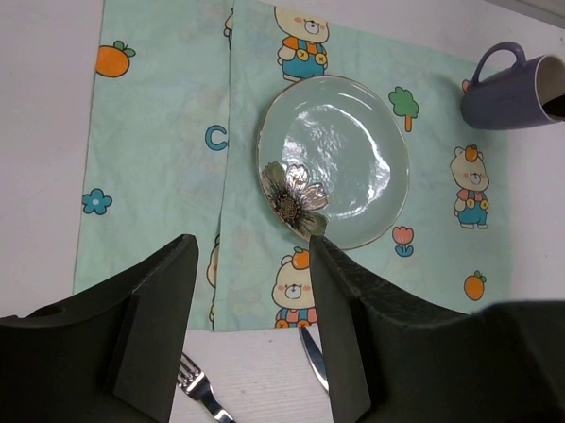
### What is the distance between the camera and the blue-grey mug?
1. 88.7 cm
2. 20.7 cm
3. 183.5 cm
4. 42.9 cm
4.

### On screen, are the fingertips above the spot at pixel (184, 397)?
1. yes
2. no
1.

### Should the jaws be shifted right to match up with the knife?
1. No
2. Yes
2.

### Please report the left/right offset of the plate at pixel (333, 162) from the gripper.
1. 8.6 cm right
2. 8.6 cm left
1.

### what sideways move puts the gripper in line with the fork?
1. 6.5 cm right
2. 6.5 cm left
2.

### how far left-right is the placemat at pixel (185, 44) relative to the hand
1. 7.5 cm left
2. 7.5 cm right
1.

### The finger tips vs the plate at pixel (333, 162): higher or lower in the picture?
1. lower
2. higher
1.

